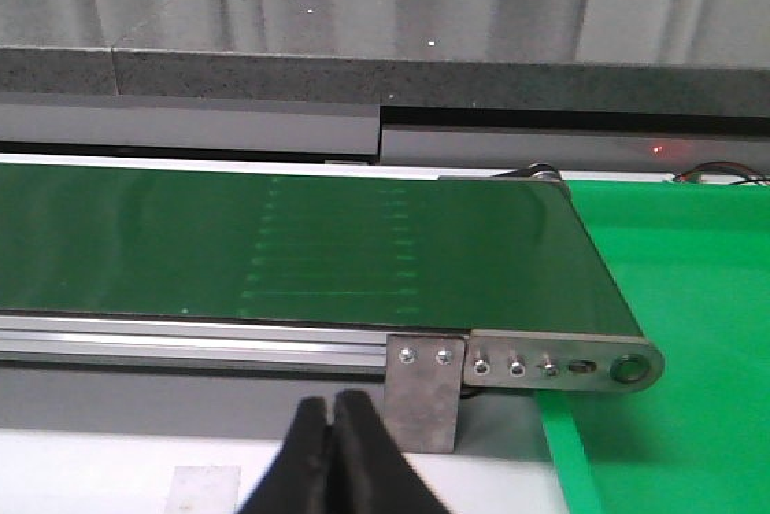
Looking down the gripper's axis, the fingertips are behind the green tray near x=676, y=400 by 8.1 in.
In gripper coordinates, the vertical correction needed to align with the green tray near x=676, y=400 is 4.7 in down.
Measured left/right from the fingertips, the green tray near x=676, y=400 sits 6.9 in to the right.
